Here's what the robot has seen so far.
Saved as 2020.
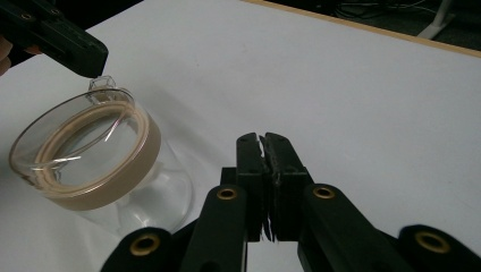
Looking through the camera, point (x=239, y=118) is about 0.28 m away.
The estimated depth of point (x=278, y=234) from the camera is 0.08 m.
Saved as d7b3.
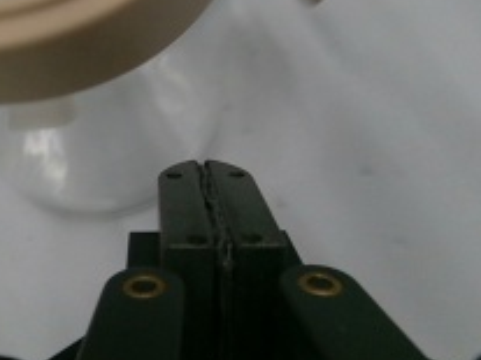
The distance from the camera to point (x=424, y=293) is 0.15 m.
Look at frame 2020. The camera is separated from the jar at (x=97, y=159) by 0.16 m.
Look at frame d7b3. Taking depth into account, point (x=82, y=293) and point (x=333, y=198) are 0.08 m apart.
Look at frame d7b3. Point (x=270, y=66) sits 0.18 m from the camera.
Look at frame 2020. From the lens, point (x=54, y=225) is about 0.23 m away.
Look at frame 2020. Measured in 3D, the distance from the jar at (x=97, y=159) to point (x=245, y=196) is 0.13 m.
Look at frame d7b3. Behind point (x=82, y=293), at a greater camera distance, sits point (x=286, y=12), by 0.04 m.
